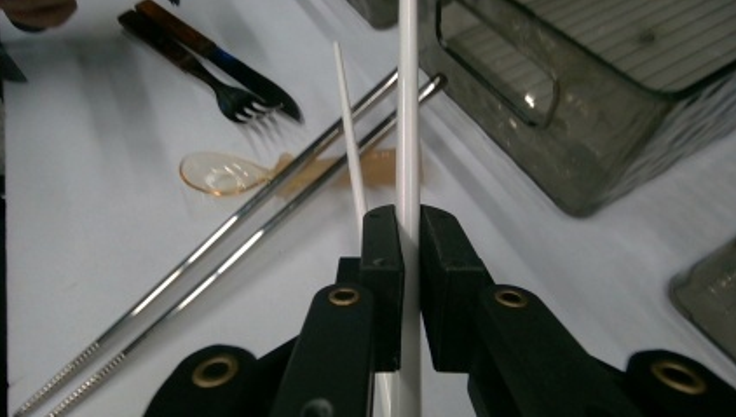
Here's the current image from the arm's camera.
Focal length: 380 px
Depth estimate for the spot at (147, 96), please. 26 cm
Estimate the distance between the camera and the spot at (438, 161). 20 cm
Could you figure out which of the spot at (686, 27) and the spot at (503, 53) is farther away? The spot at (686, 27)
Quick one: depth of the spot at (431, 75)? 23 cm
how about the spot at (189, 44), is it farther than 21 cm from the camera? Yes
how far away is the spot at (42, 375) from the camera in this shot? 17 cm
